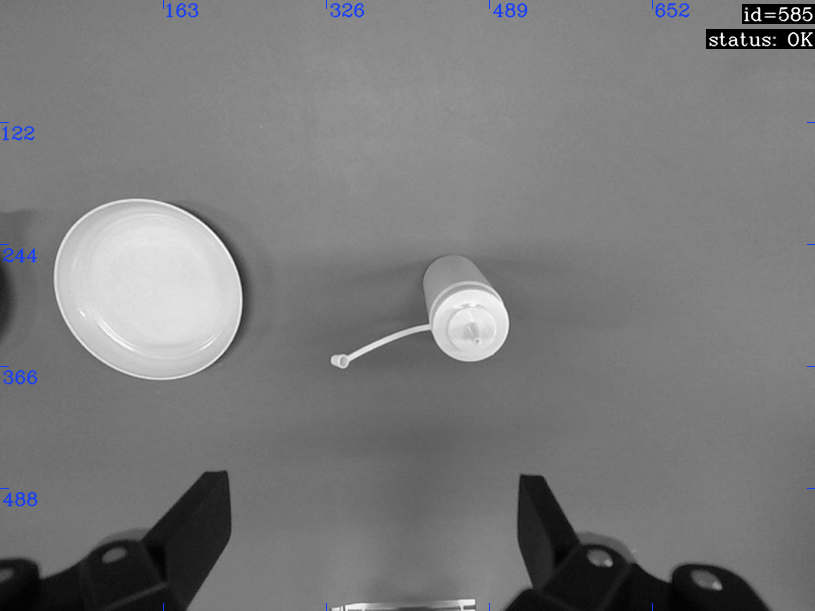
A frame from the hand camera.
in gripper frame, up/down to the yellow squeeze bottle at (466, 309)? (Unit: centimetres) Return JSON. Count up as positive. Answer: {"up_cm": 3.2}
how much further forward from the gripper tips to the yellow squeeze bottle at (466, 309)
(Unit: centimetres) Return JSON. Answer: {"answer_cm": 22.3}
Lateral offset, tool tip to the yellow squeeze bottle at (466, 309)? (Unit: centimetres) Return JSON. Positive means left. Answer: {"left_cm": -5.6}
